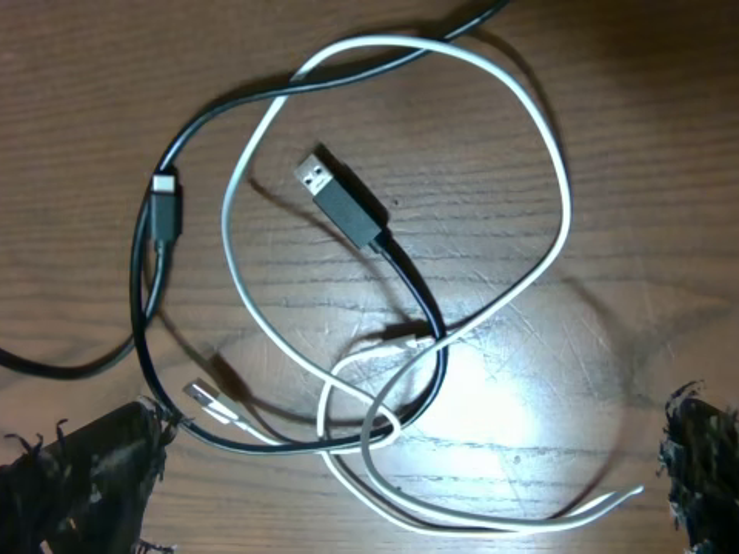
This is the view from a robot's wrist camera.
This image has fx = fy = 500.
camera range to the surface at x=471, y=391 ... 210mm
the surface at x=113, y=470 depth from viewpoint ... 79mm
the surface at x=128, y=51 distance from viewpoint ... 197mm
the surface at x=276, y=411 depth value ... 237mm
